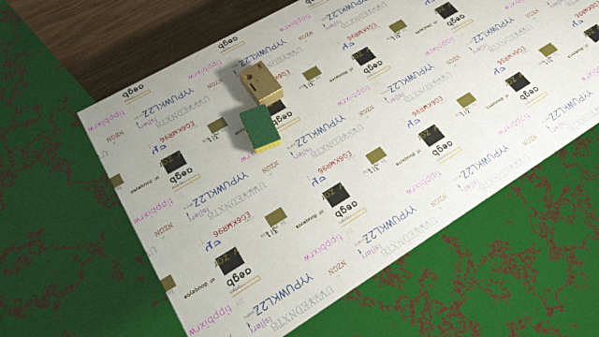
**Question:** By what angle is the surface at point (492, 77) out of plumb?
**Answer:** approx. 90°

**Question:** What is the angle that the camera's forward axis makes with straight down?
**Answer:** approx. 23°

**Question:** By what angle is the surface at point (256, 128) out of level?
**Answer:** approx. 0°

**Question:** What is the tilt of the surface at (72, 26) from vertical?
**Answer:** approx. 0°

